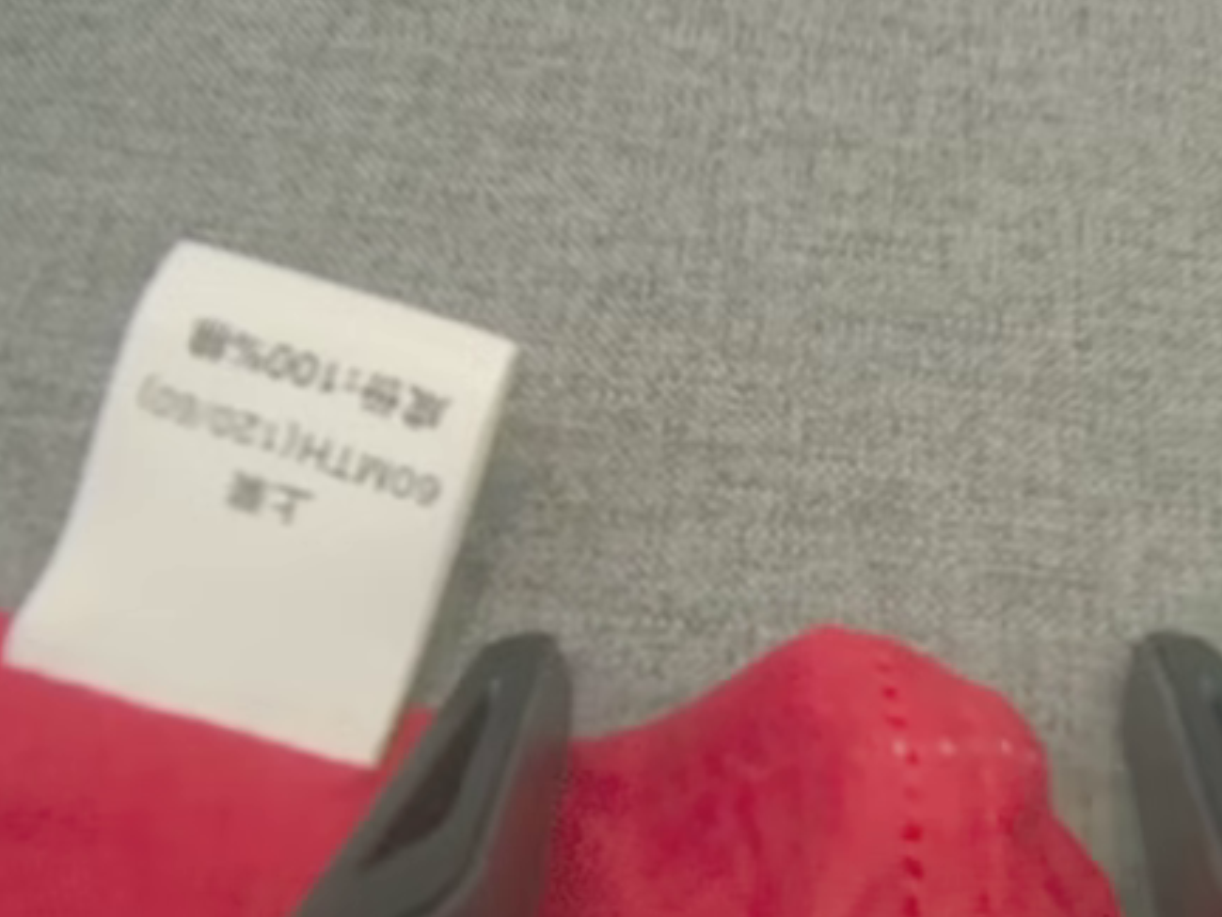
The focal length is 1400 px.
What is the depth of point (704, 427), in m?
0.108
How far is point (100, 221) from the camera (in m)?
0.114
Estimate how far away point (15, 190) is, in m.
0.115
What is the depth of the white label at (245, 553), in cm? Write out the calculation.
True size: about 3.0 cm
Opposite edges: (195, 714), (330, 286)
Apparent size = sqrt((330 - 195)^2 + (714 - 286)^2) = 449 px
Distance from the camera = focal length * true size / apparent size = 1400 * 3.0 / 449 = 9.4 cm
